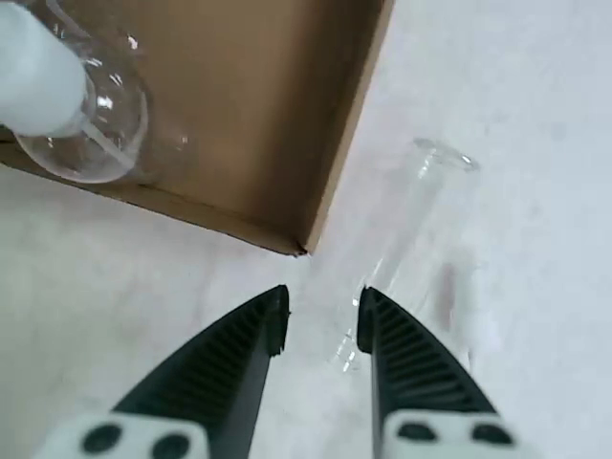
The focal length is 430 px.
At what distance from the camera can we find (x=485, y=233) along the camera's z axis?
23.4 cm

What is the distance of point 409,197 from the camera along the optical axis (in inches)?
8.97

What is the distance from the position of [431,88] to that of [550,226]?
0.10m

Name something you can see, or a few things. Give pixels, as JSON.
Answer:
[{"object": "cardboard box", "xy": [330, 143]}]

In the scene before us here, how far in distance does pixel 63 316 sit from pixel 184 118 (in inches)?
4.53

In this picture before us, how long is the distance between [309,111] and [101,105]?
107mm

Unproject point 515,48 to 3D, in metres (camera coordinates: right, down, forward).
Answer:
(0.108, -0.098, 0.233)

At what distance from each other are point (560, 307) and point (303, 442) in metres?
0.16

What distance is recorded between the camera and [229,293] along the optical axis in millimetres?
222

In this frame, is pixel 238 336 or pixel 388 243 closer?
pixel 238 336

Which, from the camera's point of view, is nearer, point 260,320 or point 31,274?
point 260,320

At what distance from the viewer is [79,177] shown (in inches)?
5.74

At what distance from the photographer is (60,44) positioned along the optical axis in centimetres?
11.0

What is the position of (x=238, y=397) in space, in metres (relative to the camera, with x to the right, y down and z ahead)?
(-0.016, 0.035, 0.090)

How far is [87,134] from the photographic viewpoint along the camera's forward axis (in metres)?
0.14

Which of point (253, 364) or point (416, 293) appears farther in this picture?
point (416, 293)

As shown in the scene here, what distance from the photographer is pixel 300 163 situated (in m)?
0.22

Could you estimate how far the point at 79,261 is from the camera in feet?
0.70
